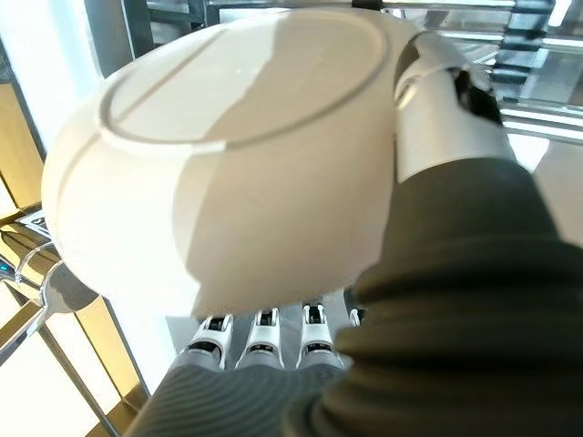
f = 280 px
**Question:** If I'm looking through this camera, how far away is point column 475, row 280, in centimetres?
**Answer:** 4.9 cm

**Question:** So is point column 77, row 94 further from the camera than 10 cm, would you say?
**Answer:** Yes

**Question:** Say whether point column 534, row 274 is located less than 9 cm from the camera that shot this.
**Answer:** Yes

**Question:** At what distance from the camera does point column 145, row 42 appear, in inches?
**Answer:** 7.1 in

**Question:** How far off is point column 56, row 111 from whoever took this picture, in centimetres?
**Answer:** 22.8 cm

